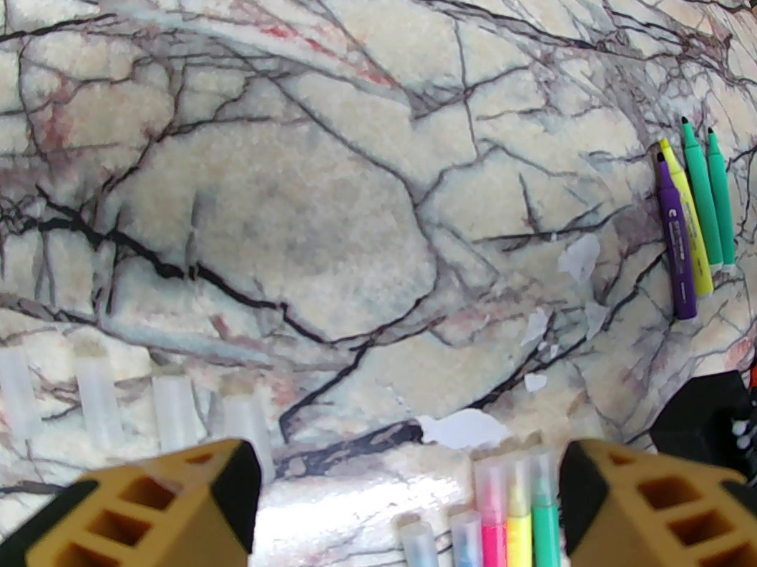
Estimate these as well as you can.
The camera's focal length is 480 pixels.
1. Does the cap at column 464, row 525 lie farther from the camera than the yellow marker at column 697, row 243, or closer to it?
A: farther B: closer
B: closer
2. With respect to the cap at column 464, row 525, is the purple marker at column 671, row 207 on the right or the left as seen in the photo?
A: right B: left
A: right
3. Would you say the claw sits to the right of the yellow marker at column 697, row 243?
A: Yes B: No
B: No
